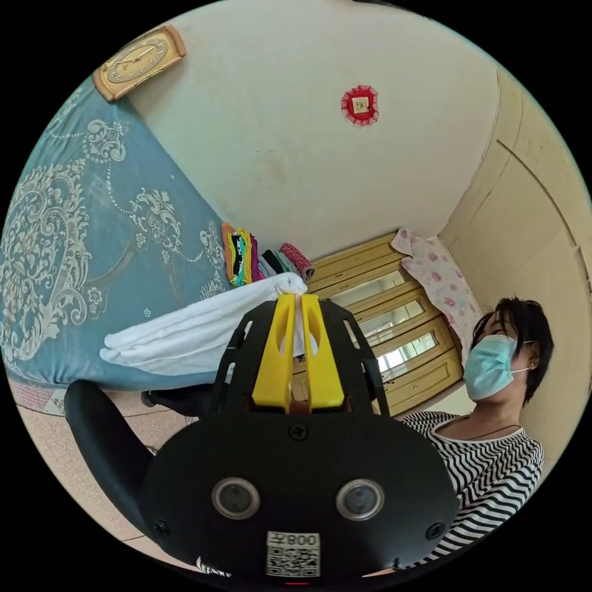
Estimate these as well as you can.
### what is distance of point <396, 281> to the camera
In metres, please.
2.237 metres.

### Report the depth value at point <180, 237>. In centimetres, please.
77.5 centimetres.

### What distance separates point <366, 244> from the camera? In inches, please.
97.3 inches.

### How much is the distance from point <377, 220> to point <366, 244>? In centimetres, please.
44.0 centimetres.

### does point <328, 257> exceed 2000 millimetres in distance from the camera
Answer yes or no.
Yes.

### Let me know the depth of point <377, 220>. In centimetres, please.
210.7 centimetres.

